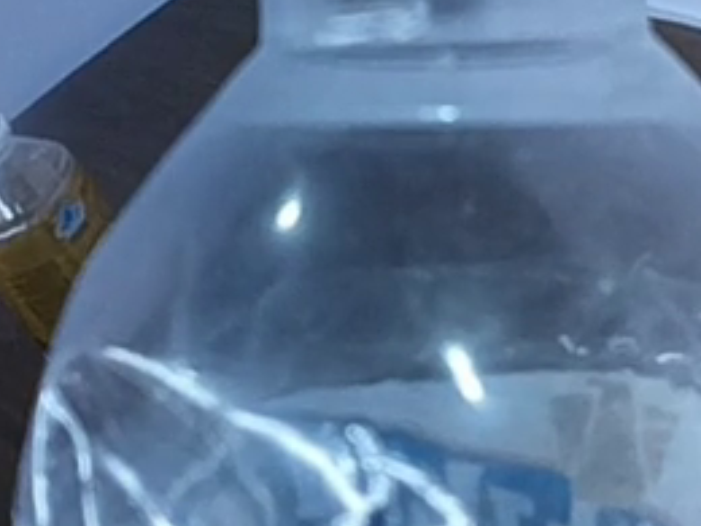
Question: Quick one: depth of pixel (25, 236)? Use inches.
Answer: 15.2 inches

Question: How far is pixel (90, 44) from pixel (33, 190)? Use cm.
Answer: 51.6 centimetres

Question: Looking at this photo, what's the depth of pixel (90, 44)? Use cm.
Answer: 85.7 centimetres

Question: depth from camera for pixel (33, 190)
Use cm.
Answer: 38.7 centimetres

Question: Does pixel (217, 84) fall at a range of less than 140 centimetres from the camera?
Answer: yes

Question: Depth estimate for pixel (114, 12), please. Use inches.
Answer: 34.0 inches

